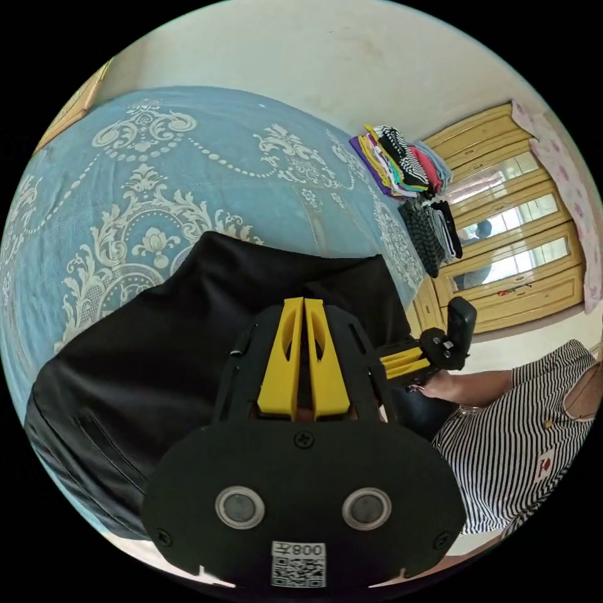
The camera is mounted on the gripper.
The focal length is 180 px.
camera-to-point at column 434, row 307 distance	144.3 cm
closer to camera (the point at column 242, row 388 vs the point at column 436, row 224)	The point at column 242, row 388
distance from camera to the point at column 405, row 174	59.5 cm
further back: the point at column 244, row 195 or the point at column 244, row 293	The point at column 244, row 195
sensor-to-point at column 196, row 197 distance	19.9 cm
